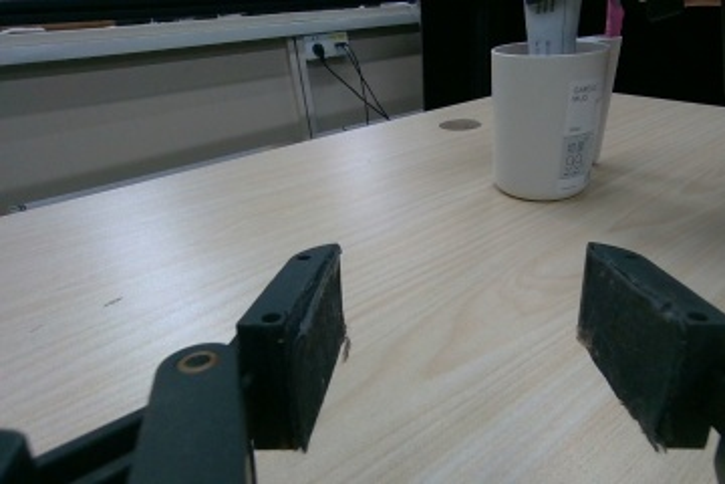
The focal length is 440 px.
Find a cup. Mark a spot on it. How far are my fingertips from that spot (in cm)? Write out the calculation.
Where the fingertips would meet: at (464, 271), depth ≈ 11.4 cm
Cup: at (550, 87), depth ≈ 26.4 cm
Ahead = object depth - fingertip depth = 26.4 - 11.4 = 15.0 cm
Right of the fingertips ≈ 6.5 cm
Down from the fingertips ≈ -10.1 cm
Distance = √(ahead² + right² + down²) = √(15.0² + 6.5² + (-10.1)²) = 19.2 cm
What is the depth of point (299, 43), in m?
1.48
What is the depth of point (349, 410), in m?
0.16
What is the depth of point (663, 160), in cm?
36.4
